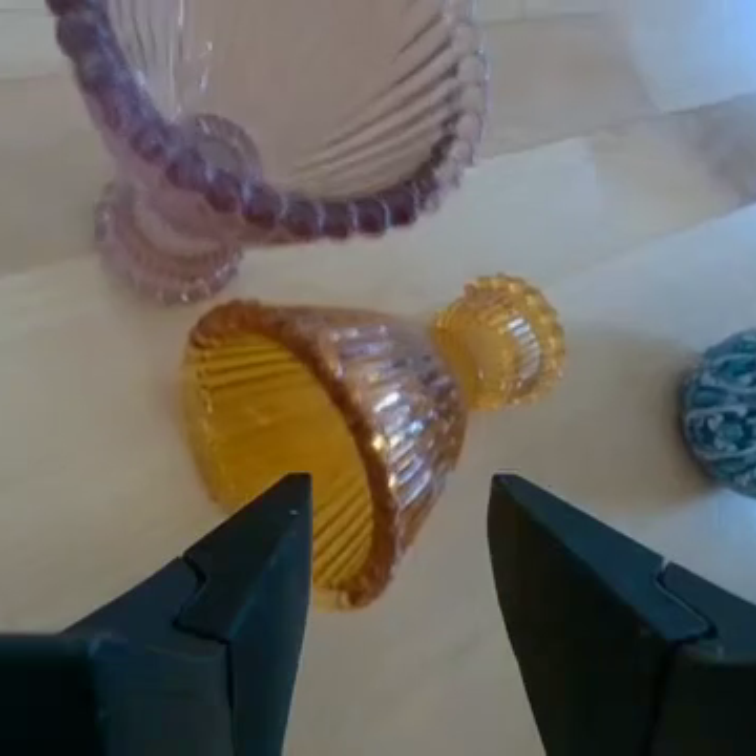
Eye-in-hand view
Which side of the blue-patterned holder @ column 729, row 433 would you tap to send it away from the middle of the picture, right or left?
left
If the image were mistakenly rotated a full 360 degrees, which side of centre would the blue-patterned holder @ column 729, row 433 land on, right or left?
right
